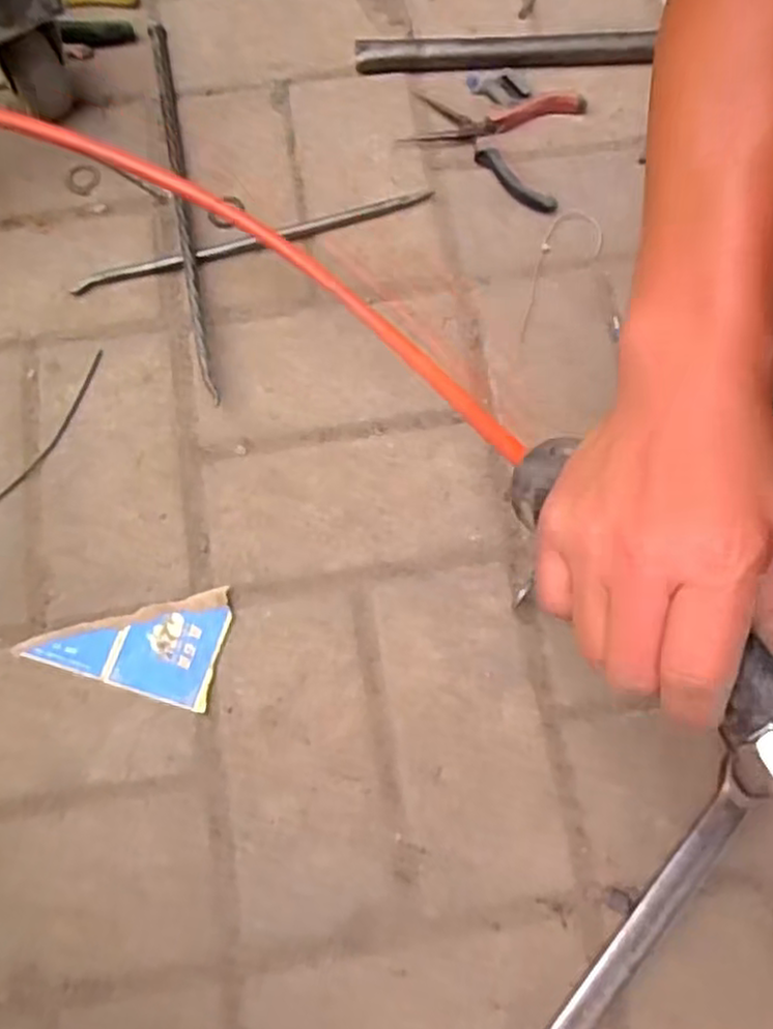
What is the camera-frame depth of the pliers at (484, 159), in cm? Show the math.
Edges: (417, 98), (585, 98)
Real size parallel to the image plane ≈ 12.5 cm
Size in pixels = 585 - 417 = 168 px
Focal length ≈ 760 px
Distance from the camera = focal length * real size / size in pixels = 760 * 12.5 / 168 = 56.5 cm
